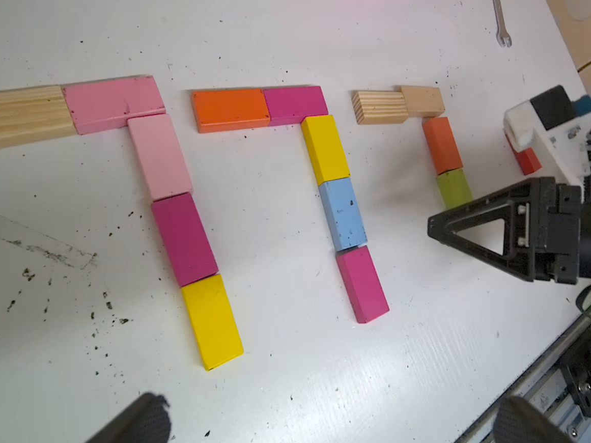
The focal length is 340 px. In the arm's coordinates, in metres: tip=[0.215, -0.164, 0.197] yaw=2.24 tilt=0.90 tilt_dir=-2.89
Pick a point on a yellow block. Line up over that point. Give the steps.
Yellow block: pixel (208, 305)
Spot straight below the gripper: (222, 369)
Offset right in the image: about -0.016 m
Offset up in the image: about 0.041 m
Image right, in the arm's axes = (cos(yaw), sin(yaw)) = (cos(2.24), sin(2.24)) = (-0.620, 0.784)
Image up, in the arm's axes = (-sin(yaw), cos(yaw)) = (-0.784, -0.620)
Move = offset right * image right + offset up * image up = -0.016 * (-0.620, 0.784) + 0.041 * (-0.784, -0.620) = (-0.022, -0.038) m
New position = tip + move = (0.215, -0.164) + (-0.022, -0.038) = (0.193, -0.202) m
Length of the move = sqrt((-0.022)^2 + (-0.038)^2) = 0.044 m
Lined up already (within 0.02 m)? 0.044 >= 0.02, so no
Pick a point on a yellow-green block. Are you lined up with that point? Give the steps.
Yellow-green block: pixel (452, 183)
Spot straight below the gripper: (222, 369)
Offset right in the image: about 0.236 m
Offset up in the image: about 0.177 m
Image right, in the arm's axes = (cos(yaw), sin(yaw)) = (cos(2.24), sin(2.24)) = (-0.620, 0.784)
Image up, in the arm's axes = (-sin(yaw), cos(yaw)) = (-0.784, -0.620)
Move = offset right * image right + offset up * image up = 0.236 * (-0.620, 0.784) + 0.177 * (-0.784, -0.620) = (-0.285, 0.075) m
New position = tip + move = (0.215, -0.164) + (-0.285, 0.075) = (-0.070, -0.089) m
Length of the move = sqrt((-0.285)^2 + 0.075^2) = 0.295 m
Lined up (within 0.02 m)? 0.295 >= 0.02, so no
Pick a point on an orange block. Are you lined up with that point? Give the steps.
Orange block: pixel (228, 110)
Spot straight below the gripper: (222, 369)
Offset right in the image: about -0.016 m
Offset up in the image: about 0.189 m
Image right, in the arm's axes = (cos(yaw), sin(yaw)) = (cos(2.24), sin(2.24)) = (-0.620, 0.784)
Image up, in the arm's axes = (-sin(yaw), cos(yaw)) = (-0.784, -0.620)
Move = offset right * image right + offset up * image up = -0.016 * (-0.620, 0.784) + 0.189 * (-0.784, -0.620) = (-0.138, -0.130) m
New position = tip + move = (0.215, -0.164) + (-0.138, -0.130) = (0.077, -0.294) m
Length of the move = sqrt((-0.138)^2 + (-0.130)^2) = 0.190 m
Lined up (within 0.02 m)? 0.190 >= 0.02, so no
